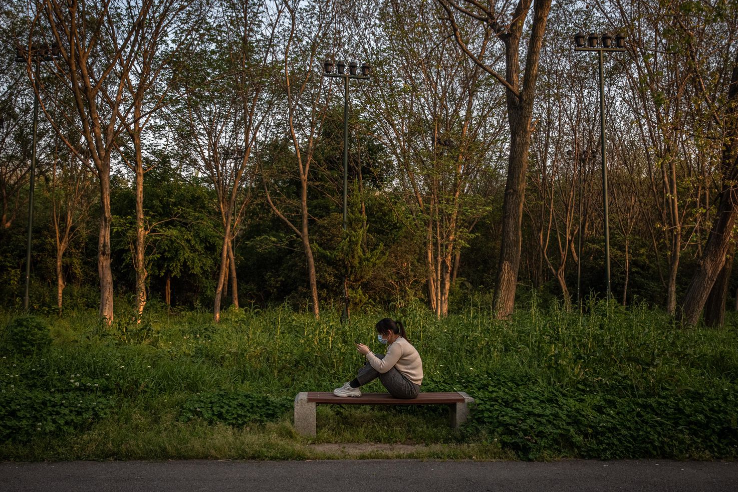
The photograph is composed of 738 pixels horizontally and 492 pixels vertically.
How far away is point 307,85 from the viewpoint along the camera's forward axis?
852 inches

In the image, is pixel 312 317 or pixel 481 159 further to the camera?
pixel 481 159

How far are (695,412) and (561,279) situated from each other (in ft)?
74.0

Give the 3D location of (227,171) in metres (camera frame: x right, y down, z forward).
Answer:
(-5.81, -3.05, 23.07)

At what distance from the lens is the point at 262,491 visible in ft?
15.3

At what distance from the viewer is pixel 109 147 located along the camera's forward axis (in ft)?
43.6

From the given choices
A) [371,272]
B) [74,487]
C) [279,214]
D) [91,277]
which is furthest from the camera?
[91,277]

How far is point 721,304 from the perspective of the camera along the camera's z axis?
13914 mm

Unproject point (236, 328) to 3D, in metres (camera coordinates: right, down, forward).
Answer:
(-2.45, 1.53, 10.39)

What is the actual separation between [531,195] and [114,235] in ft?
72.0

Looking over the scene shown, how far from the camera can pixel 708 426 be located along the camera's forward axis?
234 inches

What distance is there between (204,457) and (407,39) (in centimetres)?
1625

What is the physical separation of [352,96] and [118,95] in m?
9.78

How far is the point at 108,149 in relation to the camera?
43.5 feet

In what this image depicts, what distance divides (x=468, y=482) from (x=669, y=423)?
2.52 meters

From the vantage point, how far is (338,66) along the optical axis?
62.3 feet

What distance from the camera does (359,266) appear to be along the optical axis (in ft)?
58.7

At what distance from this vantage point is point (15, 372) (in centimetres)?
723

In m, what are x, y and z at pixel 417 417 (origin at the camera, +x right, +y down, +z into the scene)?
(0.59, 2.09, 6.85)

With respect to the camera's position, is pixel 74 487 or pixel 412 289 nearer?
pixel 74 487

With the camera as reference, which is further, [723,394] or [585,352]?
[585,352]

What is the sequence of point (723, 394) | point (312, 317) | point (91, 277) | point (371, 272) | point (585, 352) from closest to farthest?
1. point (723, 394)
2. point (585, 352)
3. point (312, 317)
4. point (371, 272)
5. point (91, 277)

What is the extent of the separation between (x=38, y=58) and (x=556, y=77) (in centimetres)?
1981
